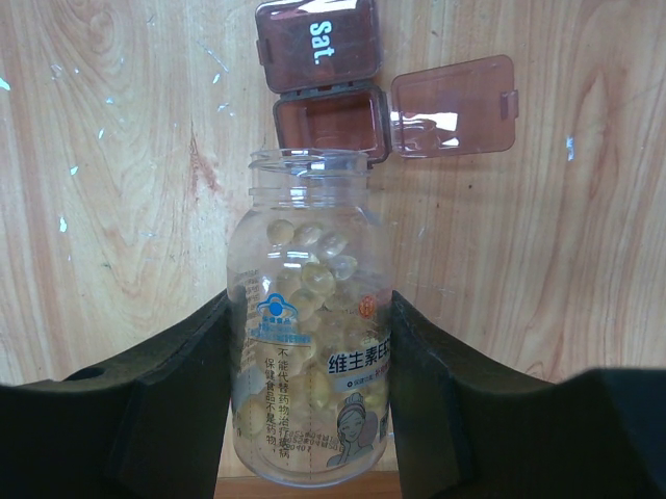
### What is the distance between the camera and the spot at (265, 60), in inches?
About 5.3 in

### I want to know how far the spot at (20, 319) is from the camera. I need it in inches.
About 7.7 in

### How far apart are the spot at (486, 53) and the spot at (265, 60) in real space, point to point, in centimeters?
About 8.2 cm

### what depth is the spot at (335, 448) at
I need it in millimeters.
About 108 mm

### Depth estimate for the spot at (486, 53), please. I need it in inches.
About 5.9 in

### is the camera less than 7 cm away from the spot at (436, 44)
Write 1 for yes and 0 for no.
0

